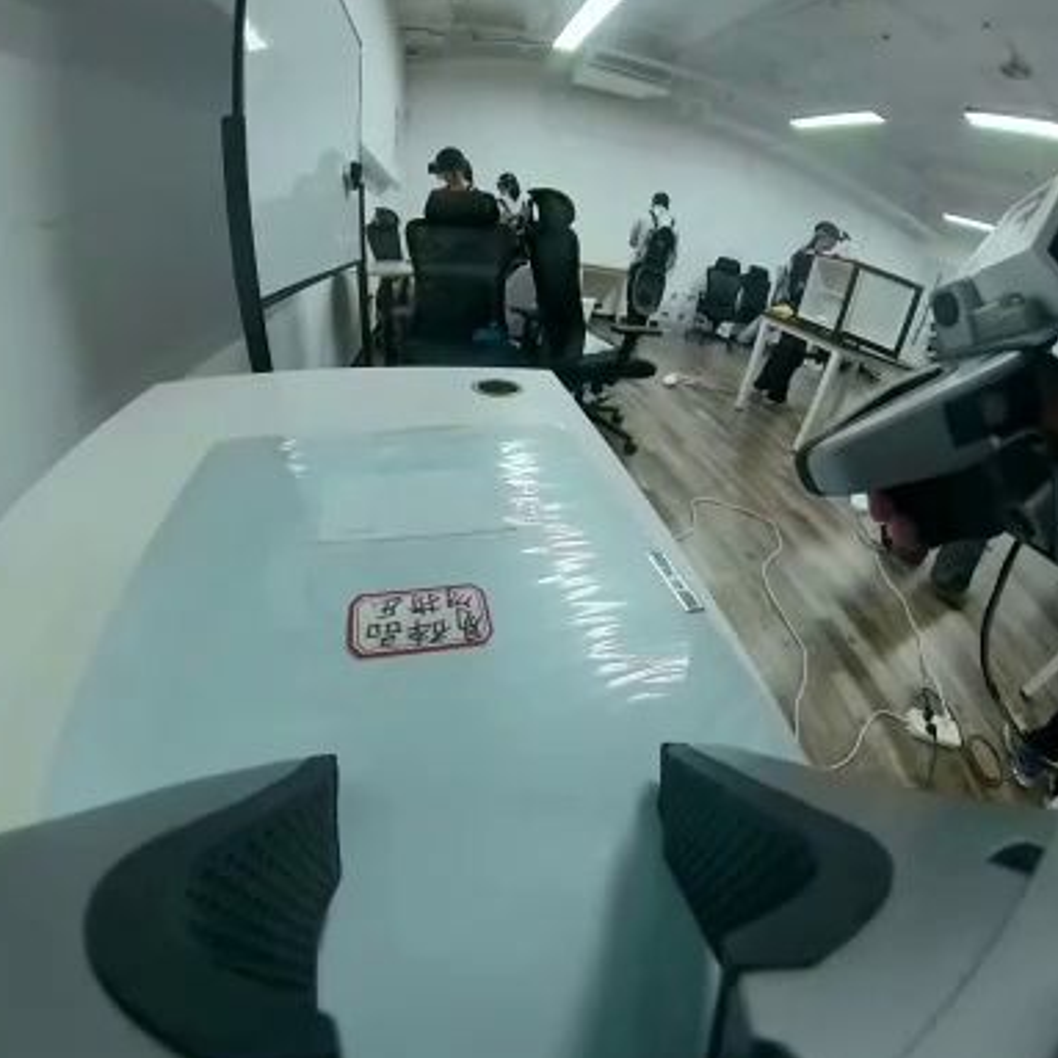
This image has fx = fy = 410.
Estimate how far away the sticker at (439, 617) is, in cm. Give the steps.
Physical span ≈ 7.5 cm
Edge pixels: (347, 629), (490, 611)
Span in pixels = sqrt((490 - 347)^2 + (629 - 611)^2) = 144 px
Distance from the camera = focal length * physical span / span in pixels = 410 * 7.5 / 144 = 21.4 cm
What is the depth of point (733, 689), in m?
0.189
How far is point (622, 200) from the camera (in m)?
3.459
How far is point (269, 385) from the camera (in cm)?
49.3
